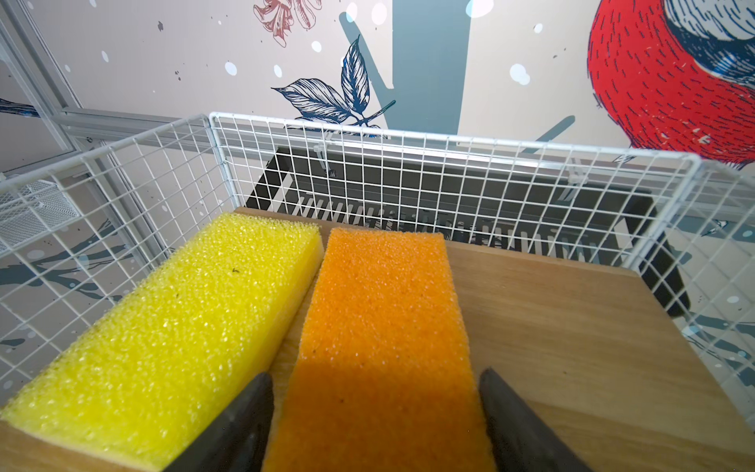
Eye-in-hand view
- If the photo were rotated 90 degrees clockwise, would the orange sponge at (383, 318) appear below or above the yellow sponge at (172, 327)?
Options: below | above
- below
- With x increasing toward the image's left edge, which of the orange sponge at (383, 318) or the yellow sponge at (172, 327) has the smaller x?
Options: the orange sponge | the yellow sponge
- the orange sponge
